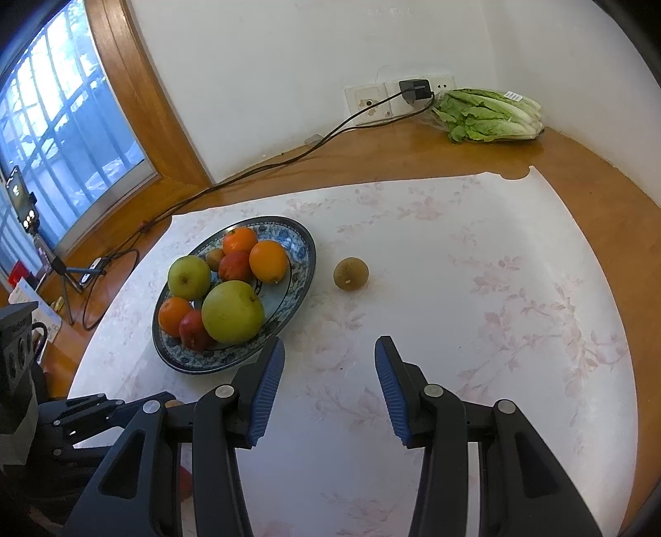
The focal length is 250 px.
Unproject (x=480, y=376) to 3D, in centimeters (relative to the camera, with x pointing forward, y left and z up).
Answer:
(12.0, -8.5, -5.6)

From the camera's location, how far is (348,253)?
21.7 centimetres

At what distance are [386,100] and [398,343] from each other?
50.1cm

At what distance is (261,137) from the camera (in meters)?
0.453

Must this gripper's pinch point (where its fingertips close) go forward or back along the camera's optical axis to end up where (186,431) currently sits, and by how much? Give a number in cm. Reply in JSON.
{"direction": "back", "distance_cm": 7.0}

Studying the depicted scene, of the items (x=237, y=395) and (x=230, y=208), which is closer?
(x=237, y=395)

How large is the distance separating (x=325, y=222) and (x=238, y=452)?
8.71 inches

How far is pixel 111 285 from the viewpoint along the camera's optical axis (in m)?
0.357

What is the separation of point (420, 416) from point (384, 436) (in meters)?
0.063

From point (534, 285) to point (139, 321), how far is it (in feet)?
1.292

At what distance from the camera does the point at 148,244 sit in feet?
1.341

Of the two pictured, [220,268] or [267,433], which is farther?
[220,268]

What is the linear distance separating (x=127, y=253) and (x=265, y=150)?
381 mm

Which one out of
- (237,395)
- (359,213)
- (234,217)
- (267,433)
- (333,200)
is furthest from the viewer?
(234,217)

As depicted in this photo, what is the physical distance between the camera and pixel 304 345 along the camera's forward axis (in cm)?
17.0

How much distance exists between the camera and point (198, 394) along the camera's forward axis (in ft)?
0.531

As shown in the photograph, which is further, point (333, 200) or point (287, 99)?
point (287, 99)

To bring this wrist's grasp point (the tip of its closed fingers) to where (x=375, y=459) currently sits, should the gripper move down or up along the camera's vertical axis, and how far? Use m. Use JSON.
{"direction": "down", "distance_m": 0.060}

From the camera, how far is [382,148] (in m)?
0.369

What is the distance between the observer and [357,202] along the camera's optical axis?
0.268 meters

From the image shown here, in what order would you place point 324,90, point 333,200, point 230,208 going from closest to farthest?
point 333,200
point 230,208
point 324,90

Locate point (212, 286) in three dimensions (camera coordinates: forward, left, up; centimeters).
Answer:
(23.3, 11.7, -0.8)

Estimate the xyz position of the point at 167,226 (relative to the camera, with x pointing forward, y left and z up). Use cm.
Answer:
(42.4, 32.6, 10.1)

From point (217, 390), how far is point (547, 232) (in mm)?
256

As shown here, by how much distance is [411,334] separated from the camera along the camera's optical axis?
152mm

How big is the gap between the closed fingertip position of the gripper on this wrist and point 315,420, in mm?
49

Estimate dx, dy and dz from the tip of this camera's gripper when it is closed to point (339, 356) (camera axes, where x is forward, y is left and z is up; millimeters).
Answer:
(28, -4, -14)
